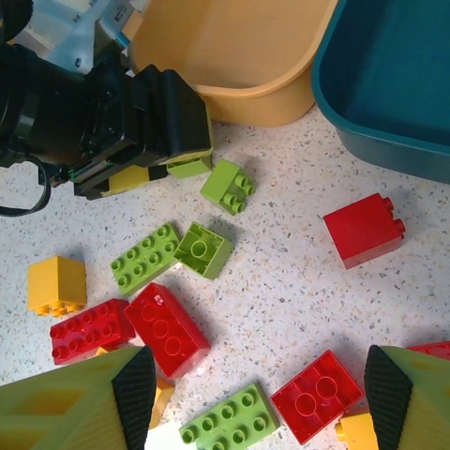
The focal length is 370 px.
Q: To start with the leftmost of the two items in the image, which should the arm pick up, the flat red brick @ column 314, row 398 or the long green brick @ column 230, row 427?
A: the long green brick
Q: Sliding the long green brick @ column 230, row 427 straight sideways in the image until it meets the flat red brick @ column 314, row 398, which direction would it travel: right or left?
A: right
